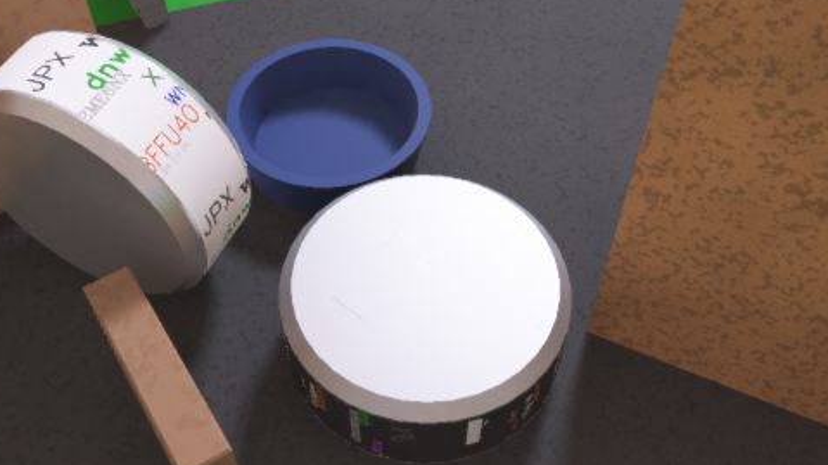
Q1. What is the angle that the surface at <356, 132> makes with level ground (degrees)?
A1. 0

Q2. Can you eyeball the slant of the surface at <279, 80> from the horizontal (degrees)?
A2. 79

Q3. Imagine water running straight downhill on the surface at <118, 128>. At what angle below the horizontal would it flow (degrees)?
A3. 28

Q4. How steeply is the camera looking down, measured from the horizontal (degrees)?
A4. 54

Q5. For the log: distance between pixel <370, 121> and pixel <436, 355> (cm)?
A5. 12

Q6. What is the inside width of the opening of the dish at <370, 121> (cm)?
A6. 6

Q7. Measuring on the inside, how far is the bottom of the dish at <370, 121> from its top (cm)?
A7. 2

